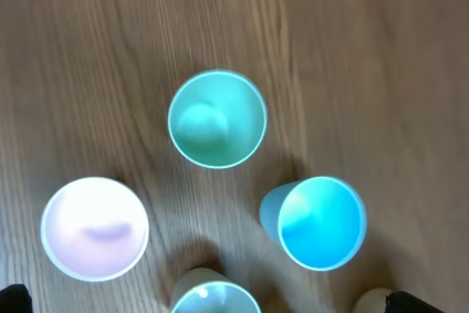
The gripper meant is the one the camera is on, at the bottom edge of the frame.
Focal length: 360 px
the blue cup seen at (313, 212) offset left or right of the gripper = 10.3cm right
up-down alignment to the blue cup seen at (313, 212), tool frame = 11.8cm down
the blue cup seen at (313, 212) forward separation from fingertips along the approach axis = 23.7cm
